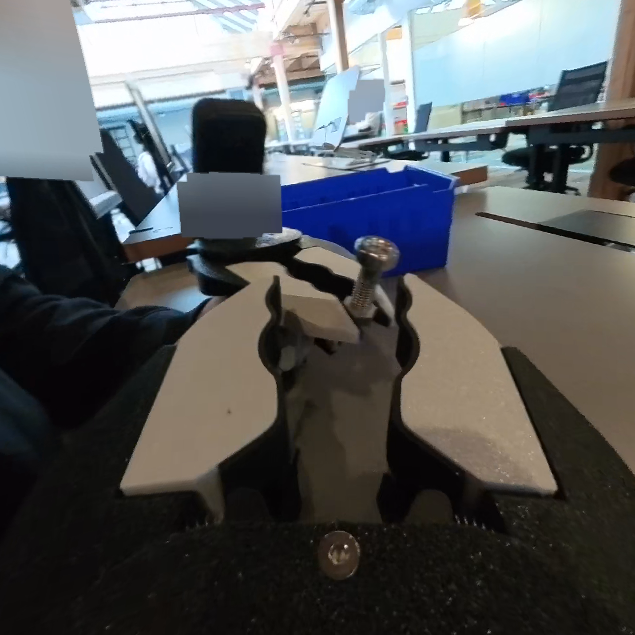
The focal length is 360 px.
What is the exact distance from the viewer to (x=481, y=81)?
4727 mm

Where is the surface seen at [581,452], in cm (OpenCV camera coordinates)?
(4.8, 2.5, 6.3)

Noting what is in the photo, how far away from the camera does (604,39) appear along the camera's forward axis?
10.631 ft

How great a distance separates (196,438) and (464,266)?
41.0 cm

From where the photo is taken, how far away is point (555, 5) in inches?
140.47

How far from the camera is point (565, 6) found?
11.447ft

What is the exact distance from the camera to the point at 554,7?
141.33 inches

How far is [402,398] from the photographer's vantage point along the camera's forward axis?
0.247 ft

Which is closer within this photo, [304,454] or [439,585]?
[439,585]

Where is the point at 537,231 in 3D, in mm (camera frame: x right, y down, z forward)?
(307, -119, 474)

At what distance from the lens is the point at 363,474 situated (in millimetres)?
201

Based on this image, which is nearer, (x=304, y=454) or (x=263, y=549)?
(x=263, y=549)

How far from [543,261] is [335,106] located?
956mm

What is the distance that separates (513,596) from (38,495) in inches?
2.86

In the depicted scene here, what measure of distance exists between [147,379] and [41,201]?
103.6cm

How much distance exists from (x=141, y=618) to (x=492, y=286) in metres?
0.382

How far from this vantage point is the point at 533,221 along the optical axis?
0.514 metres

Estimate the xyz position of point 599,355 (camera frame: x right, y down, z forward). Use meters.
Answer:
(0.201, 0.027, 0.242)

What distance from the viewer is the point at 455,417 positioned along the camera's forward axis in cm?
7.1

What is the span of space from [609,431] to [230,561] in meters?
0.226
